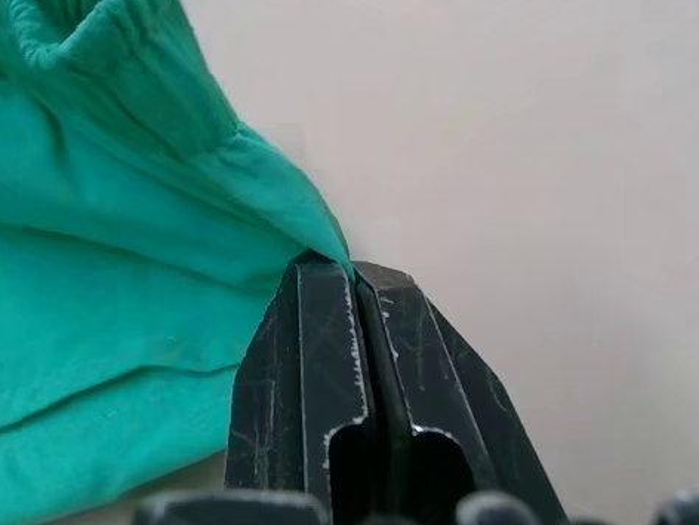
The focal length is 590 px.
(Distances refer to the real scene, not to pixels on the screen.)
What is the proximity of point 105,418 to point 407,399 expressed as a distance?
3.04 inches

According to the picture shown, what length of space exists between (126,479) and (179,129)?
6.7 cm

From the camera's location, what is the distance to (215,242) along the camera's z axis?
103mm

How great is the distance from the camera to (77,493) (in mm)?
109

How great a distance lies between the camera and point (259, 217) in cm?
9.2

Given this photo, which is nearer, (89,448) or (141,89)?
(141,89)

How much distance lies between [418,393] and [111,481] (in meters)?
0.07

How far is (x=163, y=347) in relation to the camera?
4.50 inches

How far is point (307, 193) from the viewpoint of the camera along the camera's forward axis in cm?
8.8

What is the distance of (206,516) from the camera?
4.8cm

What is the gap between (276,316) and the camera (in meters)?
0.07

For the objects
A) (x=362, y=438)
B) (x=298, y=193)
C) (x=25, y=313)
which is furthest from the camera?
(x=25, y=313)

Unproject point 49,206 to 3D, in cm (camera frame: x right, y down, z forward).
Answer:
(-5.8, -1.1, 11.0)

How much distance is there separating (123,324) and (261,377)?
65 millimetres

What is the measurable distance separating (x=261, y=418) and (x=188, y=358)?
0.06 m

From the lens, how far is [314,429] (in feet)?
0.19

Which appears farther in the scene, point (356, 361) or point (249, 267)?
point (249, 267)

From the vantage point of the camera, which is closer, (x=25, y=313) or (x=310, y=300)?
(x=310, y=300)

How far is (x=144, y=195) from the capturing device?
4.03 inches

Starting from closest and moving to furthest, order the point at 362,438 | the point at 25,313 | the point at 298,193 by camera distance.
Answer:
the point at 362,438 < the point at 298,193 < the point at 25,313

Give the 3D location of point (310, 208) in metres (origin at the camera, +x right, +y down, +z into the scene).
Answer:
(-0.006, -0.008, 0.087)

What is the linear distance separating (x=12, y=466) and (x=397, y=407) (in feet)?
0.30

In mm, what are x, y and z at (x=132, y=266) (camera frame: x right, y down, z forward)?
(-46, 1, 121)
